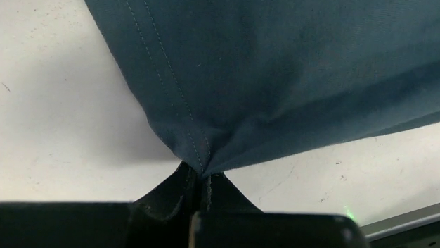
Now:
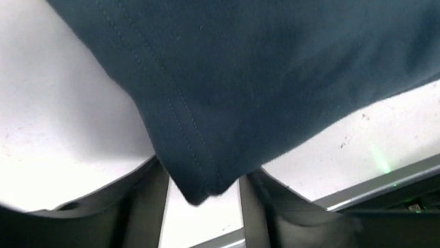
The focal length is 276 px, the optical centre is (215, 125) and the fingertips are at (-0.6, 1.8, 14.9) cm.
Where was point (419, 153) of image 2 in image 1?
[382, 214]
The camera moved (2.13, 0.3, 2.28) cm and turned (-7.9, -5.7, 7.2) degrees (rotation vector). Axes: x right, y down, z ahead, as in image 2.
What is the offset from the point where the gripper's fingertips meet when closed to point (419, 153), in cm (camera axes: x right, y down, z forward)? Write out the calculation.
Same point in image 1: (382, 214)
Lens distortion: small
With the camera's turn undone = (382, 214) rotated by (7.9, 5.7, -7.2) degrees = (424, 154)
Disparity in x = 424 − 419 = 5 px, too small to triangulate
Estimated depth ≈ 18.5 cm
Right of the camera ≈ 13.9 cm
Down from the camera ≈ 1.9 cm
Offset = (right, down, depth) − fingertips = (13.9, 1.9, 18.5) − (-0.6, 1.8, 14.9) = (14.5, 0.1, 3.6) cm
Is that point where the fingertips would close? no
